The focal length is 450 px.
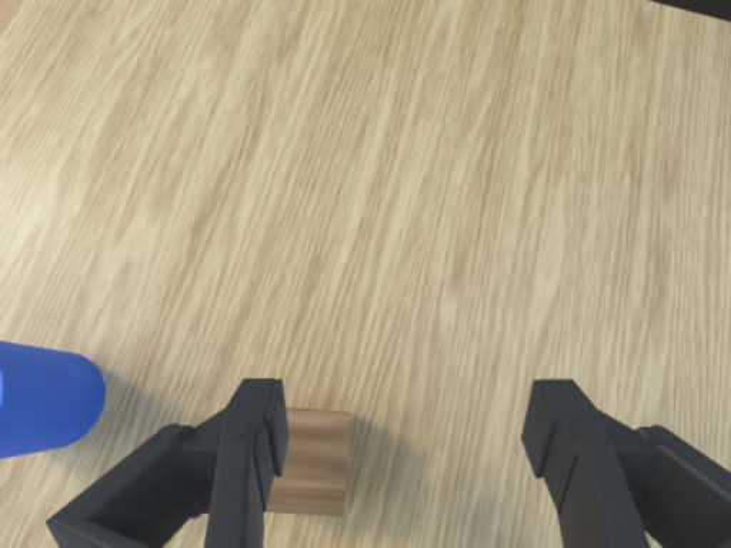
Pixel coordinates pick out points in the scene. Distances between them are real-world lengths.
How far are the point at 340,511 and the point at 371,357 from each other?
0.069m

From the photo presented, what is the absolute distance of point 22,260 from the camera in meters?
0.215

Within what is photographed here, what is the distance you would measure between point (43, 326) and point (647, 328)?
287mm

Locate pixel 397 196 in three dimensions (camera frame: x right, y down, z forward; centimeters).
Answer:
(1.7, -4.0, 23.4)

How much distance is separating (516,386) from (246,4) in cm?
25.5

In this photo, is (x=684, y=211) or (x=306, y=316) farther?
(x=684, y=211)

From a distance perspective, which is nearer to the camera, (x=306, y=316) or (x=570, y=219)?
(x=306, y=316)

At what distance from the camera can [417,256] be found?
226 mm

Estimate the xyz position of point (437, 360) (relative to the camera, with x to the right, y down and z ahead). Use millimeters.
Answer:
(34, 41, 213)

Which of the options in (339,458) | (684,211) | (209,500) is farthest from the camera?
(684,211)

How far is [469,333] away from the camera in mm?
218

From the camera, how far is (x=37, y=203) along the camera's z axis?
0.223 m

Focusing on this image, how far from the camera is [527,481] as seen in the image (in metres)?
0.201

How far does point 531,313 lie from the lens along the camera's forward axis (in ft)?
0.728

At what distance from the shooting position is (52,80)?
24.1 centimetres

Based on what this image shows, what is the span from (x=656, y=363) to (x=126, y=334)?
0.252m

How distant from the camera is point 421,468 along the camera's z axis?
0.658ft
